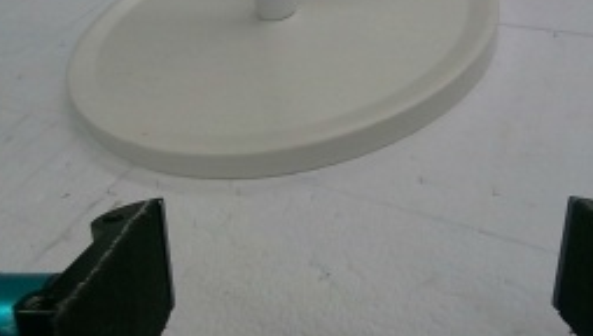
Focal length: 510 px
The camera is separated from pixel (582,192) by 153 millimetres.
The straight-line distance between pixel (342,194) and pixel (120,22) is 174 millimetres.
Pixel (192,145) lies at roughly 187 millimetres from the camera.
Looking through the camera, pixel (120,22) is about 276 millimetres away.
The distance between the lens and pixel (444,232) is 151 millimetres.
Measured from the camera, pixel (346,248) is 153 millimetres away.
